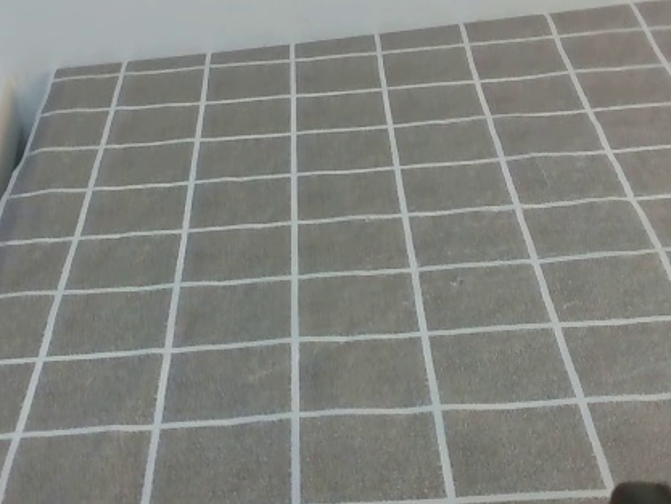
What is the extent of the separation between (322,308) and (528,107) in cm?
18.5

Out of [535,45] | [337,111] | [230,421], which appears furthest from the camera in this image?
[535,45]

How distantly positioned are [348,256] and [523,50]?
0.211 meters

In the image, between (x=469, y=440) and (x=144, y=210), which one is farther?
(x=144, y=210)

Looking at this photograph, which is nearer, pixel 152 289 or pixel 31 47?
pixel 152 289

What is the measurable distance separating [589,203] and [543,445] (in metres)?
0.145

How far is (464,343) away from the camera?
14.13 inches

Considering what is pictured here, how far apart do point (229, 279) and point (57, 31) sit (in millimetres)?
244

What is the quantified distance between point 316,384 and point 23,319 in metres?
0.126

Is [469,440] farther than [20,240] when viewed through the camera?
No

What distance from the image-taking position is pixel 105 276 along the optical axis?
0.407 meters

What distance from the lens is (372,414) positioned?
1.088ft

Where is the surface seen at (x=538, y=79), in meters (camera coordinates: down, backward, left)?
(-0.090, -0.525, -0.106)

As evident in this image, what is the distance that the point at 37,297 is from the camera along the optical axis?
1.302ft

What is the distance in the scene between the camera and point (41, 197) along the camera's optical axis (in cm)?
46.0

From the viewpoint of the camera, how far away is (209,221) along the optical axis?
0.436 meters

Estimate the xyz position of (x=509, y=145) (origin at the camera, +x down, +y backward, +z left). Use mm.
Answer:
(-50, -472, -83)

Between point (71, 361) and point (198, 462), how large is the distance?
0.076 m

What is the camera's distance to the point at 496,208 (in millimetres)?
429

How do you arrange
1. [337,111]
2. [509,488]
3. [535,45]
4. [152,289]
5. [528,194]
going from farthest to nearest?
1. [535,45]
2. [337,111]
3. [528,194]
4. [152,289]
5. [509,488]

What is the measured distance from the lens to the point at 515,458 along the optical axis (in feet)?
1.027

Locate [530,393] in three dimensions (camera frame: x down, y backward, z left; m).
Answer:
(0.049, -0.336, -0.067)

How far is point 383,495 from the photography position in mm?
304
